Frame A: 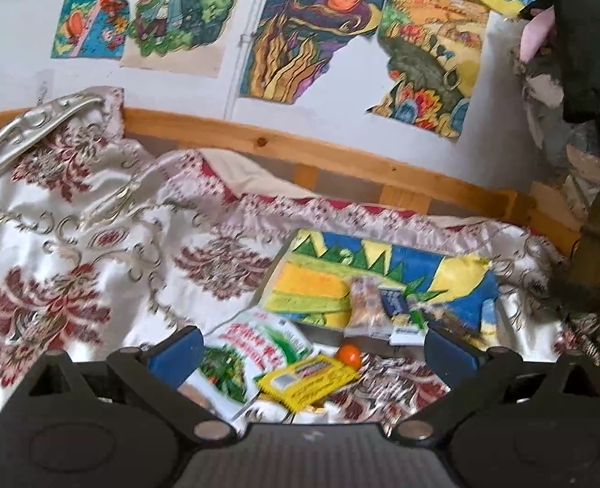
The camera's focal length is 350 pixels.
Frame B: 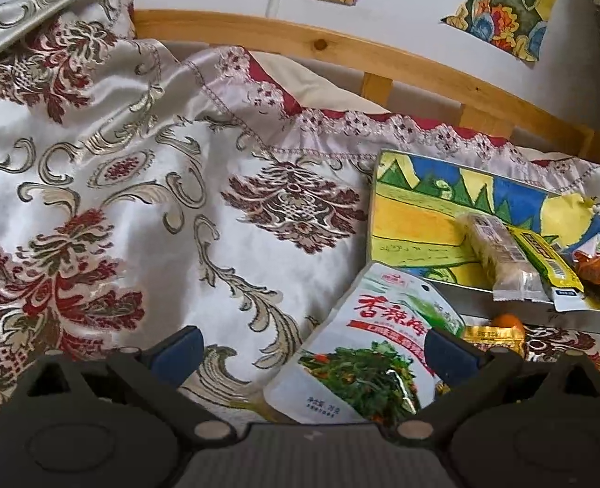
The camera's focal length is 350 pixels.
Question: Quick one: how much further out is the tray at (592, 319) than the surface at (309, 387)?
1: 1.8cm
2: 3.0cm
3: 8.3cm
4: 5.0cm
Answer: 3: 8.3cm

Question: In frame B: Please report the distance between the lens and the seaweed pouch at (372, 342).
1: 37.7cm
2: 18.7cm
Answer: 2: 18.7cm

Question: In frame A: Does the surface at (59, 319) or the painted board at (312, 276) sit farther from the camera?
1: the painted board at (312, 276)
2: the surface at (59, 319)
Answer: 1: the painted board at (312, 276)

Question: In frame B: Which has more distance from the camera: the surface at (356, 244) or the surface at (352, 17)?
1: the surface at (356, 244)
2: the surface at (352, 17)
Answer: 2: the surface at (352, 17)

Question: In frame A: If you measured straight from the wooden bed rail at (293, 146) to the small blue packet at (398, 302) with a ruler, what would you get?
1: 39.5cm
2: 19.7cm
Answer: 1: 39.5cm

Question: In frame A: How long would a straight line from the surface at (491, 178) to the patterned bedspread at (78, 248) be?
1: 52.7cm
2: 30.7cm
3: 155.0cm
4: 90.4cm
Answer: 4: 90.4cm

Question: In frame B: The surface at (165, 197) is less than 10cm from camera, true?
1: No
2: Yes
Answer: 1: No

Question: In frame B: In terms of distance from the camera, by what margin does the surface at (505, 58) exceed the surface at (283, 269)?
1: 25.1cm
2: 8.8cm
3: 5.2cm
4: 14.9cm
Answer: 1: 25.1cm

